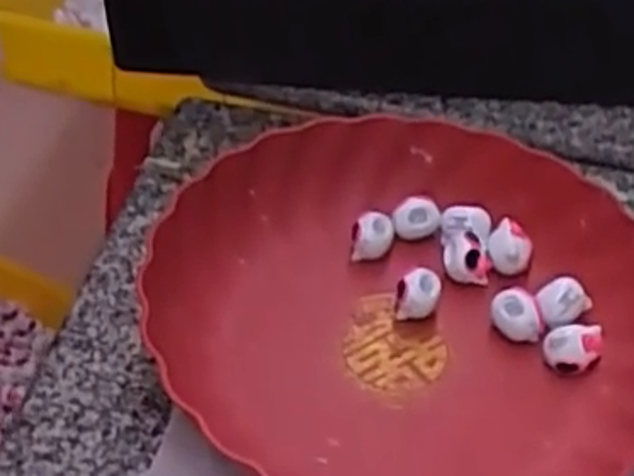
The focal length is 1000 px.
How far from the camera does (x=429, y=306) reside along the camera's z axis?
50.2cm

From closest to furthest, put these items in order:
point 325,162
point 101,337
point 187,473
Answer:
point 187,473 < point 101,337 < point 325,162

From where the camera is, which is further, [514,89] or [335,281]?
[514,89]

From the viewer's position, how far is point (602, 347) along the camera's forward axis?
489mm

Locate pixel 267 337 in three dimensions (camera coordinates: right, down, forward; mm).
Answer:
(-24, 49, 489)

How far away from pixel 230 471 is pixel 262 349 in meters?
0.07

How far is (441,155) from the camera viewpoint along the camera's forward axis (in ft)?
1.82

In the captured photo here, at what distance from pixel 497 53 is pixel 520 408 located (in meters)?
0.24

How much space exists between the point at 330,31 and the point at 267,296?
0.18 m

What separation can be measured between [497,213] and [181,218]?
0.563 ft

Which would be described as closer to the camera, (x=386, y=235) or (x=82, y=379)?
(x=82, y=379)

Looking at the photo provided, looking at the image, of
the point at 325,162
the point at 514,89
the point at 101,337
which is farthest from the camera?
the point at 514,89

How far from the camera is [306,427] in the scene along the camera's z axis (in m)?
0.46

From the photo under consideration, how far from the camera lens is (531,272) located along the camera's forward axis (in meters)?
0.53

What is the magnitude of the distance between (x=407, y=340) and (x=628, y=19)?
237 millimetres

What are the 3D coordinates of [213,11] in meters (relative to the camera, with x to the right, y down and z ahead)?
(-0.060, -0.132, 0.582)

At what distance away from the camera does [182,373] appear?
1.508 feet

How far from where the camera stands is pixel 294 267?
1.729ft

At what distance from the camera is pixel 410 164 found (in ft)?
1.82

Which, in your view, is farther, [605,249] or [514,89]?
[514,89]

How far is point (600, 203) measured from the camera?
1.716 feet

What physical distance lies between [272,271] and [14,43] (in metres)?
0.62

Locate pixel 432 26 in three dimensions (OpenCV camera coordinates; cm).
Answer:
(6.8, -12.5, 60.1)
